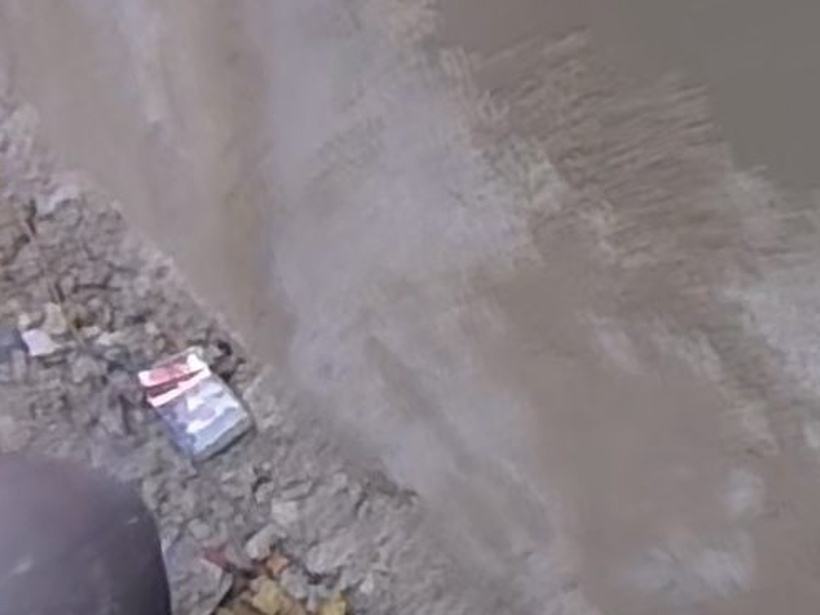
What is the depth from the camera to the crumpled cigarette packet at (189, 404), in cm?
102.1
